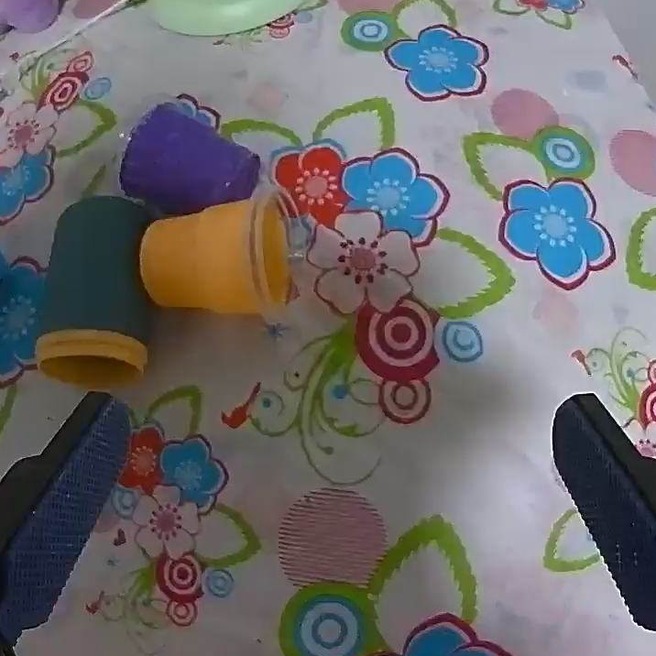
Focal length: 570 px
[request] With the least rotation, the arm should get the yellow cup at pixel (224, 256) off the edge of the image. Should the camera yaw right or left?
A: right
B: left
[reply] A: right
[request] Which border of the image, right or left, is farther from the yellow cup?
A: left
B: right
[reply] B: right
